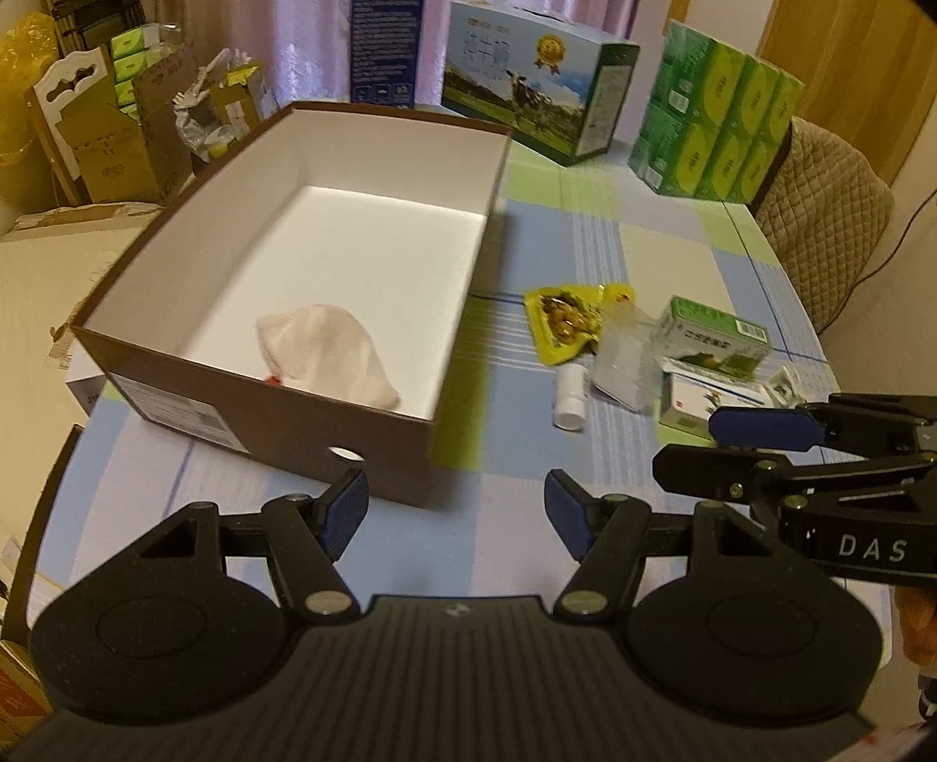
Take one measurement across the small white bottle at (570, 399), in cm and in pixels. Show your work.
Physical size ≈ 5.4 cm
Edge pixels: (569, 431), (573, 362)
Size in the image = √((573 − 569)² + (431 − 362)²) = 69 px
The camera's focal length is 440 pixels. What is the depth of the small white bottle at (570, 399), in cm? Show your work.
Depth = focal length × physical size ÷ size in the image = 440 × 5.4 ÷ 69 = 34.4 cm
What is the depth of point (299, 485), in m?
0.28
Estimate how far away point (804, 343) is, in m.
0.44
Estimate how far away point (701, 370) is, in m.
0.38
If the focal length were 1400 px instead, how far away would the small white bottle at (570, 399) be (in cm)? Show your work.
Depth = focal length × physical size ÷ size in the image = 1400 × 5.4 ÷ 69 = 109.6 cm
